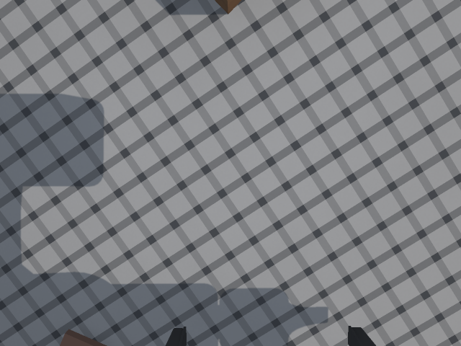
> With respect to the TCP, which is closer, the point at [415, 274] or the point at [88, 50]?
The point at [415, 274] sits closer.
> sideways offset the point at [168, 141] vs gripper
1.4 inches to the left or so.
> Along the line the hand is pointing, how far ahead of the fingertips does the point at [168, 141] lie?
0.5 inches more.
